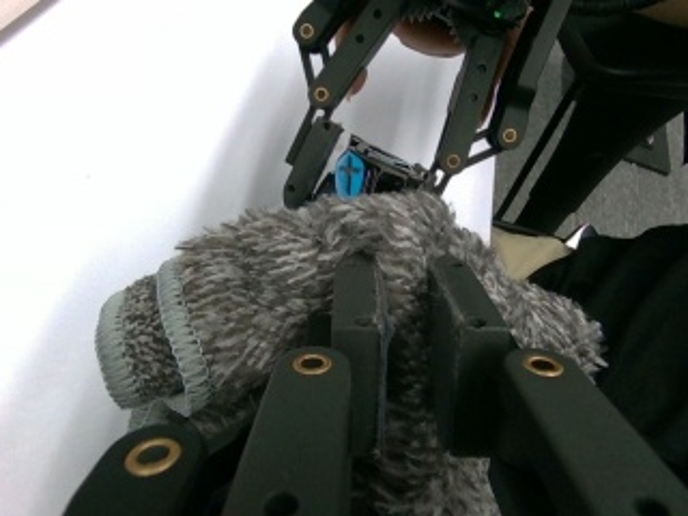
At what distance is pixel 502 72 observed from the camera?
17.8 cm

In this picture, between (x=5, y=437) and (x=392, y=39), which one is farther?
(x=392, y=39)

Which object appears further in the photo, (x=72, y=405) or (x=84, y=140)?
(x=84, y=140)

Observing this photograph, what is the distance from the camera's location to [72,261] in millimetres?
232

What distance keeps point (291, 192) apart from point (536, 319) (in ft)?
0.36

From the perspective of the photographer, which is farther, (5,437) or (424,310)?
(5,437)

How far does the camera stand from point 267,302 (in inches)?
3.60

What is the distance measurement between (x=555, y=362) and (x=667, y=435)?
11.25 inches

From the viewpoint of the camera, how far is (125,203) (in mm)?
249

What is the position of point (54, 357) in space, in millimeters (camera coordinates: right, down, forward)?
(-131, 45, 213)

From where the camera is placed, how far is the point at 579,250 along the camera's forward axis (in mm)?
423

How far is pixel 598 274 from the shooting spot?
1.278ft

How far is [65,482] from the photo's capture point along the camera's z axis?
195 millimetres

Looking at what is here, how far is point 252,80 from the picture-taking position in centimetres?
29.8

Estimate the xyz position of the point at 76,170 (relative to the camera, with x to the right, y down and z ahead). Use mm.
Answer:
(-142, -46, 251)

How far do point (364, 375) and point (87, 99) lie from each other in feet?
0.88

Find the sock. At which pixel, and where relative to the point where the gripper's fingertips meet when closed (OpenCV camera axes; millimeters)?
(265,278), offset (-28, -3, -21)

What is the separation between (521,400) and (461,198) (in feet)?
0.80
